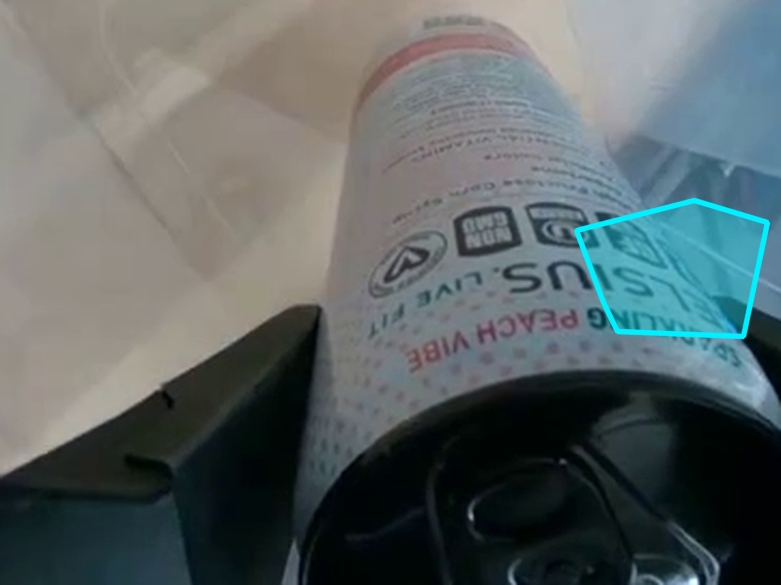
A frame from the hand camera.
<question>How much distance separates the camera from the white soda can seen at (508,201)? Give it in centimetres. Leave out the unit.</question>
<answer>9.5</answer>
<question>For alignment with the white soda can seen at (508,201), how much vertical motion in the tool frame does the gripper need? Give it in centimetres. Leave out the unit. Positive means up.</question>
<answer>+2.4</answer>
